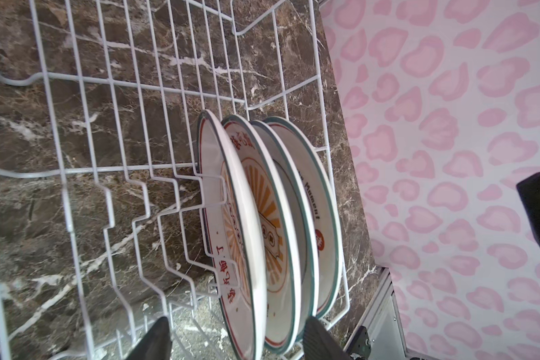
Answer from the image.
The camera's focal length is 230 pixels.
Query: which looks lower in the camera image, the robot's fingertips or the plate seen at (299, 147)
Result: In the camera image, the robot's fingertips appear lower than the plate seen at (299, 147).
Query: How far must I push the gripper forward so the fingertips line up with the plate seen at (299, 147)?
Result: Still 0.109 m.
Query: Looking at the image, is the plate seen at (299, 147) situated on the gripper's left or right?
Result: Right.
